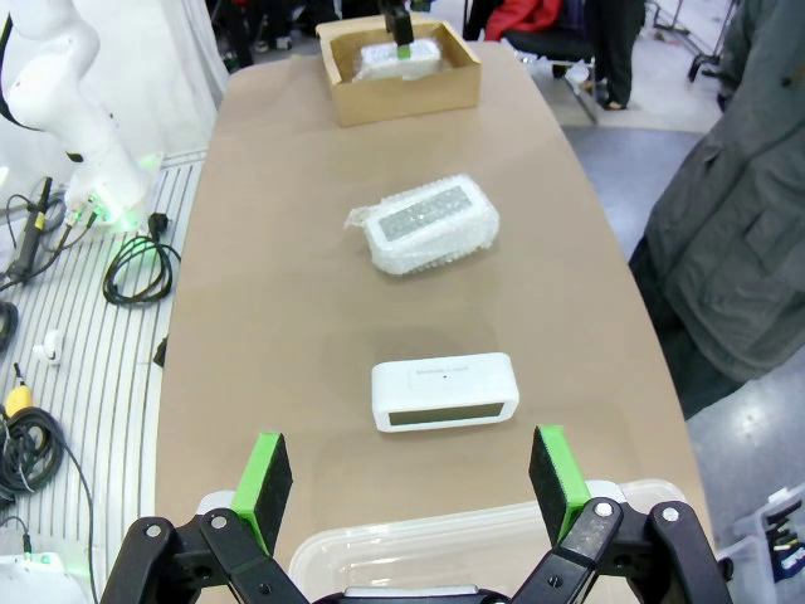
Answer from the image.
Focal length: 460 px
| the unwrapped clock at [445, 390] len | 13 centimeters |
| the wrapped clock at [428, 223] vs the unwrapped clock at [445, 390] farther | the wrapped clock |
